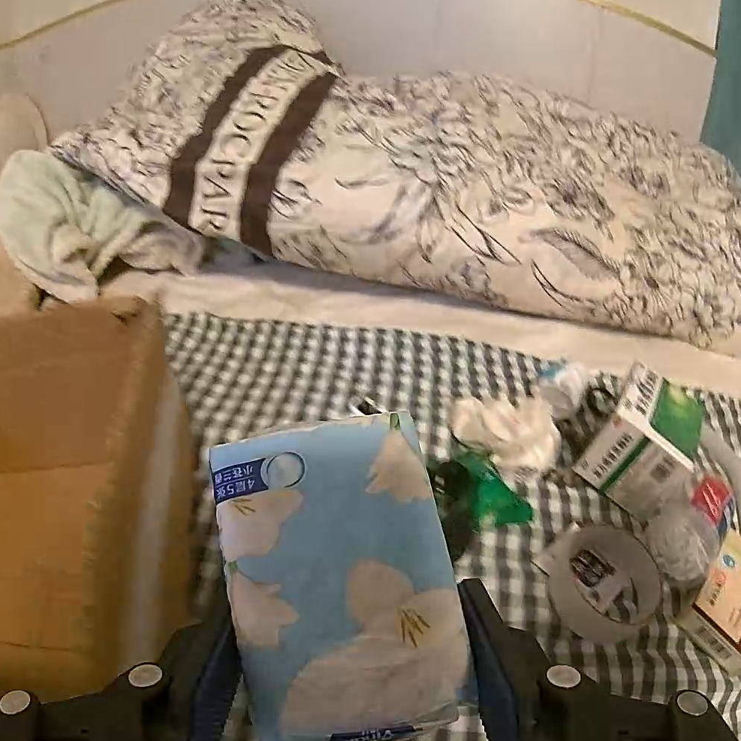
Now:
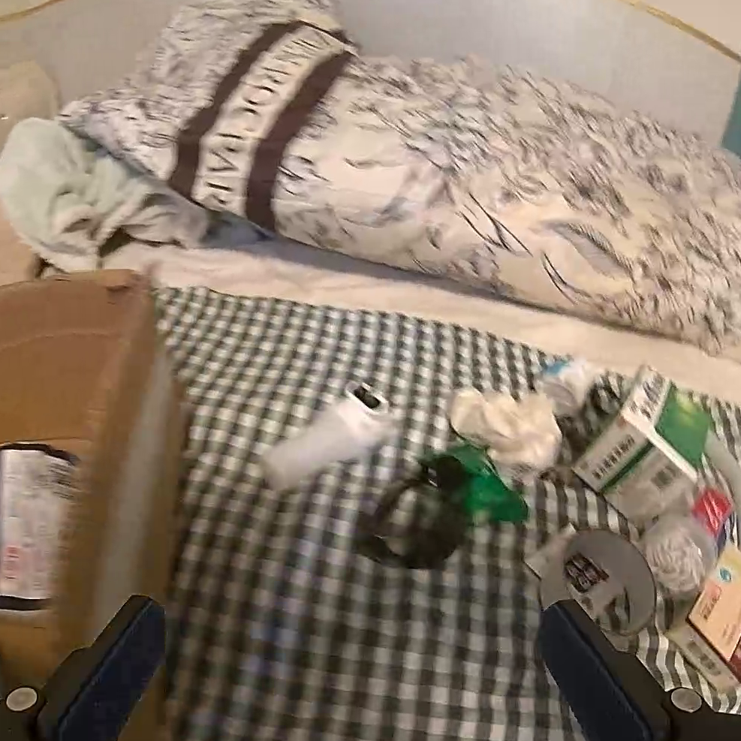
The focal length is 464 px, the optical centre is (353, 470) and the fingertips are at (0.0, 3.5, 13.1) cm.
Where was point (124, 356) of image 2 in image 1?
[138, 380]
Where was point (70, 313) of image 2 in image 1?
[80, 340]
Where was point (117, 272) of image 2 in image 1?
[123, 299]
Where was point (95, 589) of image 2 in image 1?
[123, 604]
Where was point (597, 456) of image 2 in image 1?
[596, 454]
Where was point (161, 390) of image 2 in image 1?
[171, 412]
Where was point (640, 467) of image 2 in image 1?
[638, 462]
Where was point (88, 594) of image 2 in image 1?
[116, 608]
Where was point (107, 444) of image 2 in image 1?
[128, 466]
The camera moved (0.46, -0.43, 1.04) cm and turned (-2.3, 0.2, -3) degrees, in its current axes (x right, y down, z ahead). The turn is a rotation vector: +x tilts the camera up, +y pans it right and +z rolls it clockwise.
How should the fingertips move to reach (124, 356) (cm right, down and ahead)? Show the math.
Same point in image 1: (138, 380)
Lens distortion: too large to triangulate
Depth by eye ≈ 19.7 cm
Right of the camera ≈ -10.9 cm
Down from the camera ≈ -5.4 cm
Offset = (right, down, depth) - fingertips = (-10.9, -5.4, 19.7) - (0.0, 3.5, 13.1) = (-10.9, -8.9, 6.6) cm
Would the fingertips close on that exact spot? no
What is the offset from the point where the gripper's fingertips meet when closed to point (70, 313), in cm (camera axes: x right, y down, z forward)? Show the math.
Same point in image 1: (80, 340)
Lens distortion: too large to triangulate
Depth by eye ≈ 24.9 cm
Right of the camera ≈ -18.4 cm
Down from the camera ≈ -10.3 cm
Offset = (right, down, depth) - fingertips = (-18.4, -10.3, 24.9) - (0.0, 3.5, 13.1) = (-18.4, -13.8, 11.8) cm
Would the fingertips close on that exact spot? no
